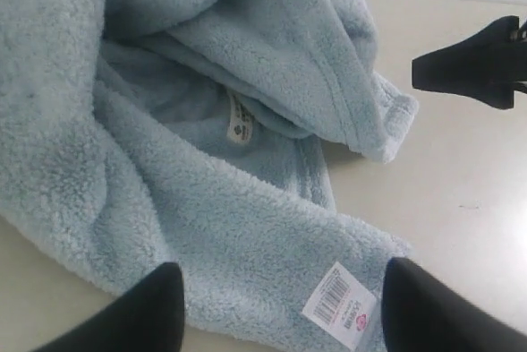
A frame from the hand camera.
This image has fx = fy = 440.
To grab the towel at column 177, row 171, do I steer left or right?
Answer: Left
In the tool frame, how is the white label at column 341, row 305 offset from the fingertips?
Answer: Right by 0.027 metres, then down by 0.058 metres, then forward by 0.086 metres
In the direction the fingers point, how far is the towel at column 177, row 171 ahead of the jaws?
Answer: 0.104 metres
